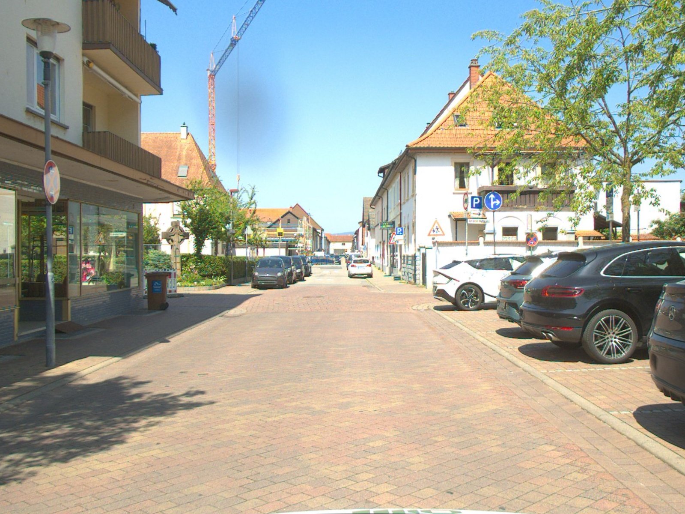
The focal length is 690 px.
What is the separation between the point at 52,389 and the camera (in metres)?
8.54

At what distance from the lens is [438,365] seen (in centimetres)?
964

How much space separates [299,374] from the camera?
9.03 meters

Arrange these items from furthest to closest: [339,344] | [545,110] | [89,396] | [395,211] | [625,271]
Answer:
1. [395,211]
2. [545,110]
3. [339,344]
4. [625,271]
5. [89,396]

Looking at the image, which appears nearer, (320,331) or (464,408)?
(464,408)

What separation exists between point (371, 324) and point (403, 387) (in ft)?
25.8

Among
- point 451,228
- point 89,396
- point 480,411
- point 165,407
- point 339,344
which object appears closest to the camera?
point 480,411

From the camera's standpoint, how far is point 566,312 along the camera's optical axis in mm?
9503

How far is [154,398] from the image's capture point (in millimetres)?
7784

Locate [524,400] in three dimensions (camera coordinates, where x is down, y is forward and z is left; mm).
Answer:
(1452, 7289, -1938)

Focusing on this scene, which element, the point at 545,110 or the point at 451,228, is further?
the point at 451,228

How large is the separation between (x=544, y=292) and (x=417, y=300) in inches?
557

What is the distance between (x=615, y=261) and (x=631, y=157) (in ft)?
34.8

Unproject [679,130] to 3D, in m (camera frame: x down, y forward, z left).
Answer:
(-3.56, 20.13, -10.01)

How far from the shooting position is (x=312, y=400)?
7.32 meters

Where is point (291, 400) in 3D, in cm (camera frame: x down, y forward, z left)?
(144, 733, 54)

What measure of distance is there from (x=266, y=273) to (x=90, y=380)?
2499cm

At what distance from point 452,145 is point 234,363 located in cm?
2684

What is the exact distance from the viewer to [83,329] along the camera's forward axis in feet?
49.4

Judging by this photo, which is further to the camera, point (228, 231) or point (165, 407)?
point (228, 231)

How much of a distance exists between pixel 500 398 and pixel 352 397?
5.20 ft

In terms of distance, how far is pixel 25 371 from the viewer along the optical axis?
9.62 metres

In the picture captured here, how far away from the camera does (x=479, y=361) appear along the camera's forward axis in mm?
10023
